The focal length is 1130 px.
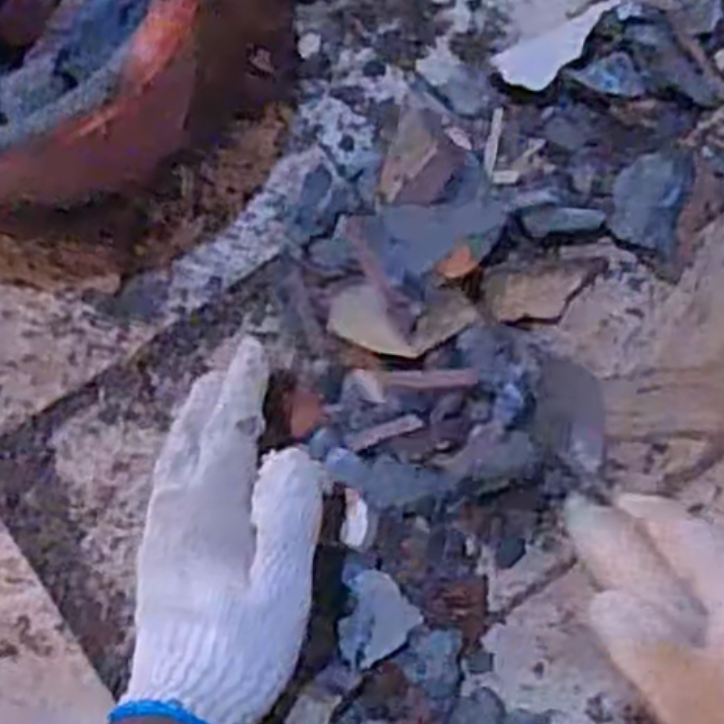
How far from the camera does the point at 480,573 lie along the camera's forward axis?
0.575 metres

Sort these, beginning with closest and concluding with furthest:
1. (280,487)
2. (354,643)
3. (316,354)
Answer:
(280,487), (354,643), (316,354)

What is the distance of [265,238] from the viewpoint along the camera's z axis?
0.623 meters

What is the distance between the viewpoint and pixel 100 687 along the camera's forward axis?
0.569 m

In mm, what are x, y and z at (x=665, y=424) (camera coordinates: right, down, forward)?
(160, 33, 591)

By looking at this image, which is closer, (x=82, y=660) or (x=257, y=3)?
(x=82, y=660)

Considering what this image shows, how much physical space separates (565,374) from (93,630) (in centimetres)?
27.3

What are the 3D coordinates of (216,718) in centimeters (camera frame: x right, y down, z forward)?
(-6.3, 15.5, 48.8)

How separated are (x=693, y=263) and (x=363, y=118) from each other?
0.197 m

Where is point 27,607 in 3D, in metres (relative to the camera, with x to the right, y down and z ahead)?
(-0.170, 0.125, 0.584)

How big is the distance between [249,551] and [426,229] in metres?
0.184

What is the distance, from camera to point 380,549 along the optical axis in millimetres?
570

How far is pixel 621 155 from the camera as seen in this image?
612 millimetres

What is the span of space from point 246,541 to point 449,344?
5.73 inches

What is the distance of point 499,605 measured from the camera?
57.2 centimetres

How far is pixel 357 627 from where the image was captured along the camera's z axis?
1.793ft

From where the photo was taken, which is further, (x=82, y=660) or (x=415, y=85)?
(x=415, y=85)

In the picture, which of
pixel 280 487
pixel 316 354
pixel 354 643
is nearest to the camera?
pixel 280 487

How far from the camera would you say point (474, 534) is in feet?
1.897

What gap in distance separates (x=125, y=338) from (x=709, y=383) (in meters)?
0.312

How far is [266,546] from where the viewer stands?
1.630 feet

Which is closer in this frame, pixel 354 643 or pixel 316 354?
pixel 354 643

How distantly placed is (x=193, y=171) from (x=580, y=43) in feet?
0.719
